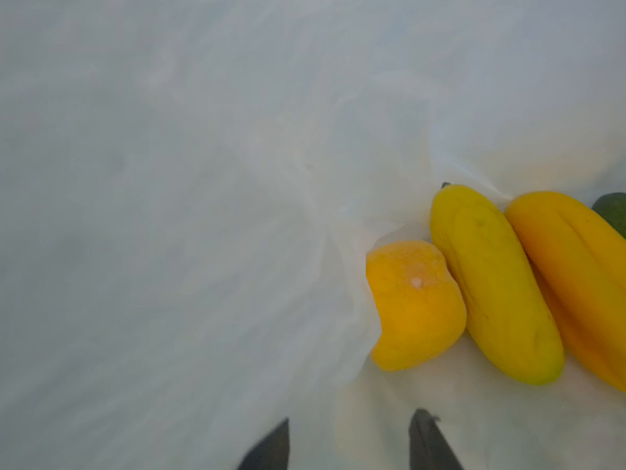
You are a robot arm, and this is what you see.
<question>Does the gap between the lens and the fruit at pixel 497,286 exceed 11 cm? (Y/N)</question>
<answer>Y.</answer>
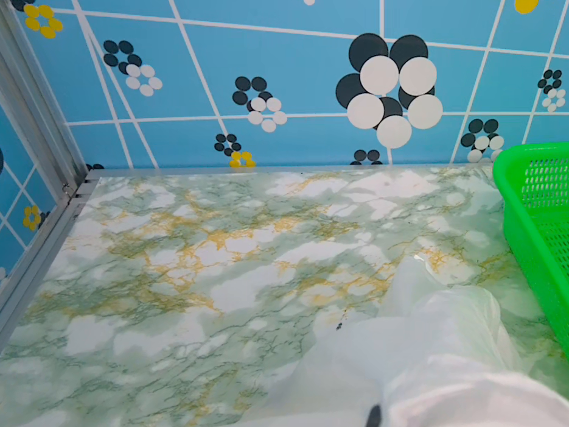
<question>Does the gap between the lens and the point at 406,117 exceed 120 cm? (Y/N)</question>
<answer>N.</answer>
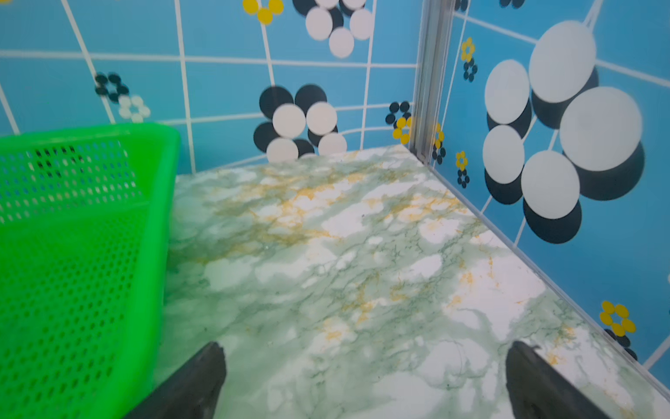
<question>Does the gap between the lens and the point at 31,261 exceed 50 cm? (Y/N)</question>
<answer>N.</answer>
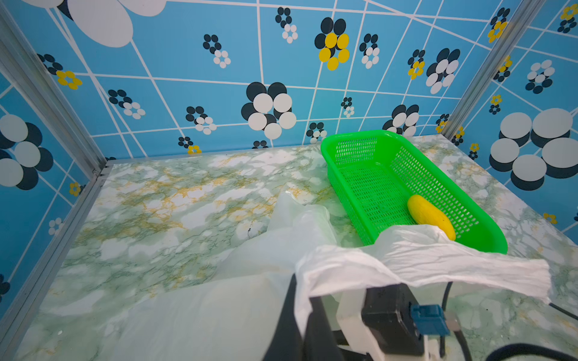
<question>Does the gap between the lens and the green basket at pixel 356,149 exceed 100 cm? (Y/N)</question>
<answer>N.</answer>
